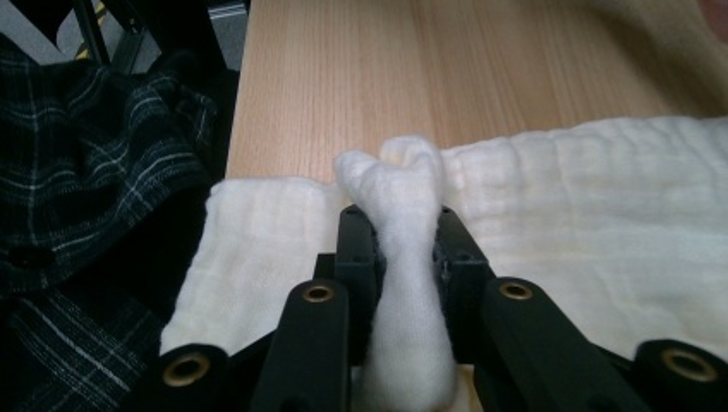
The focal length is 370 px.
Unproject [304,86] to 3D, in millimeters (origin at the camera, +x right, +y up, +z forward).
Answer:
(-25, 52, 162)

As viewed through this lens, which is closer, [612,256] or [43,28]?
[612,256]

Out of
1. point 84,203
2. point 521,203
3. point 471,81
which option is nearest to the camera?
point 521,203

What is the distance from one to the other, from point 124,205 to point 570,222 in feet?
0.611

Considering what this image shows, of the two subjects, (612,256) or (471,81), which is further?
(471,81)

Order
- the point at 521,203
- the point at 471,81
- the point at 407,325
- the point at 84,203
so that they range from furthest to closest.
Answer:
the point at 84,203 > the point at 471,81 > the point at 521,203 > the point at 407,325

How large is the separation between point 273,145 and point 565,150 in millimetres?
106

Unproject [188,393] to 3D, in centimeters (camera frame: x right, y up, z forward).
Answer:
(-2.5, -2.7, 5.2)

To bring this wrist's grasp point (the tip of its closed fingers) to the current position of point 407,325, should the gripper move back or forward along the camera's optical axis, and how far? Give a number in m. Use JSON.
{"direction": "back", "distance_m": 0.039}

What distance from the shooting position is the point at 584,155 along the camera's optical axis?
110 mm

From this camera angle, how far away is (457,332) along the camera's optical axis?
0.073 m

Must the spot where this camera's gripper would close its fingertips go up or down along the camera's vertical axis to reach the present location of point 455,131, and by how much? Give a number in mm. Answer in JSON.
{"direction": "up", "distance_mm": 34}

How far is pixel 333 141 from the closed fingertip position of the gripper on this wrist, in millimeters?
50

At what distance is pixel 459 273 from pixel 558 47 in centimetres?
12.6

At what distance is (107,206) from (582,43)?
0.765 ft

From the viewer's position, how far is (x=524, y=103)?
0.459ft

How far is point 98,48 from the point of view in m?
1.133

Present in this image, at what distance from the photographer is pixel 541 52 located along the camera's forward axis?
150mm

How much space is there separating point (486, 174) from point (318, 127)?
7.5 cm

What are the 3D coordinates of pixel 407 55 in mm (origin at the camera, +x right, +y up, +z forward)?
(19, 65, 161)

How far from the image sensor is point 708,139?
0.123 meters

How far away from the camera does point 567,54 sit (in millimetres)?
147

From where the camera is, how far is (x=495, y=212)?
0.098 meters

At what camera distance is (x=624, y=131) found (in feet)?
0.419

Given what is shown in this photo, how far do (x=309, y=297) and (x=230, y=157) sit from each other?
0.329ft

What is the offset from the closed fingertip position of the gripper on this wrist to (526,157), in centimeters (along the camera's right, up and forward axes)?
(4.1, 2.1, 0.1)

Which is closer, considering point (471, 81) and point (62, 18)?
point (471, 81)
